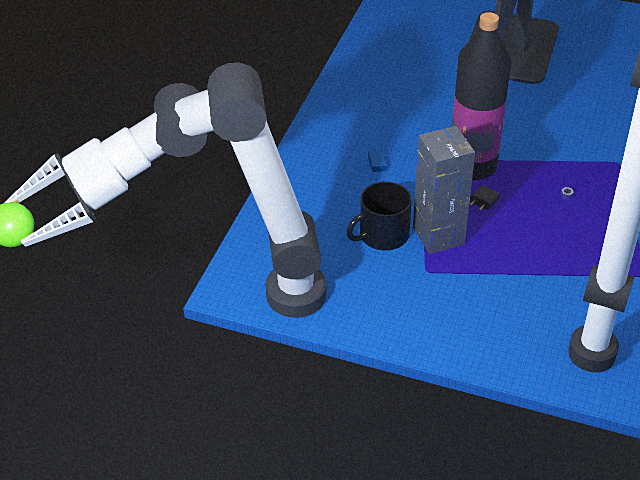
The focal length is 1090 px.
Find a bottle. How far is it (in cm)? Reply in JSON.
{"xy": [482, 94], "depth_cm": 181.2}
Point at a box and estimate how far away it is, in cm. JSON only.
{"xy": [443, 189], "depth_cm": 172.0}
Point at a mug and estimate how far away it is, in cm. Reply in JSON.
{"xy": [383, 226], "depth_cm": 178.9}
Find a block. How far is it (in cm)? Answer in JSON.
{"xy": [377, 160], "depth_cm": 196.8}
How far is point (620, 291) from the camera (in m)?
1.526
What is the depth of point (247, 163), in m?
1.514
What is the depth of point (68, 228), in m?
1.548
